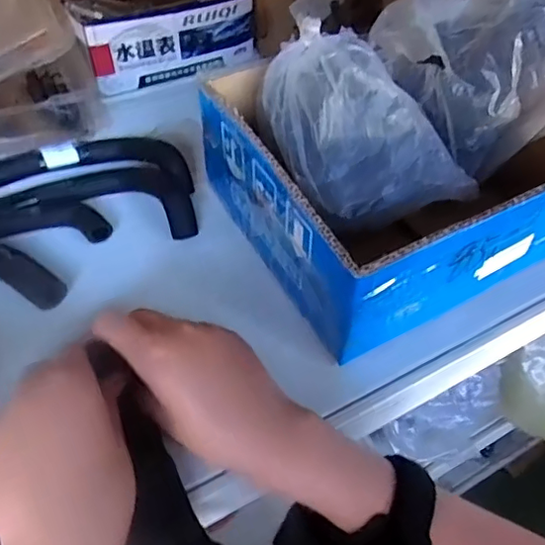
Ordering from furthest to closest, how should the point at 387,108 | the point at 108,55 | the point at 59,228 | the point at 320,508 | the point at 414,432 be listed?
the point at 414,432 → the point at 108,55 → the point at 59,228 → the point at 387,108 → the point at 320,508

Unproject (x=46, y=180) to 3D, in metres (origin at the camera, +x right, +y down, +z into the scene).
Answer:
(-0.179, -0.073, 0.468)

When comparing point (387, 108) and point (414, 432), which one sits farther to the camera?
point (414, 432)

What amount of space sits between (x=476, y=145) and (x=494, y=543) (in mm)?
278

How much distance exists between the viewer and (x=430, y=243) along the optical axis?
33.6 centimetres

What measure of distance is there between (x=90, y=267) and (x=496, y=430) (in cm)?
53.1

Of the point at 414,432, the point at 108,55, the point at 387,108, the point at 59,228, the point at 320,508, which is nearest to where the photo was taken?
the point at 320,508

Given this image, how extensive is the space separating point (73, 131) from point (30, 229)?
13.9 cm

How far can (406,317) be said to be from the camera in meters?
0.39

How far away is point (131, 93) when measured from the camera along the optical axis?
23.18 inches

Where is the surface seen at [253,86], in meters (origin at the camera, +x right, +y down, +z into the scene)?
(-0.013, -0.138, 0.425)

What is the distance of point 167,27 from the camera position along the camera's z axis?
0.56 meters

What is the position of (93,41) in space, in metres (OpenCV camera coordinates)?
(-0.164, -0.213, 0.541)

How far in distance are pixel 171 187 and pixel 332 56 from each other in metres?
0.16

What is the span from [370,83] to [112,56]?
282 millimetres

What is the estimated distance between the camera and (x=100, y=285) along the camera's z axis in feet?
1.49

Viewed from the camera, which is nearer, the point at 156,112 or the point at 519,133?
the point at 519,133

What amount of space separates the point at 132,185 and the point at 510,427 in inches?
21.39

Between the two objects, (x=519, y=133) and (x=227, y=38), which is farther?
(x=227, y=38)

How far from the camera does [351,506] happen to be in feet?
0.96

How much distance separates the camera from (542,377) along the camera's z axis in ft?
2.08

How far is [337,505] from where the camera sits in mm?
294

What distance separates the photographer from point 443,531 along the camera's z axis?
0.31 m
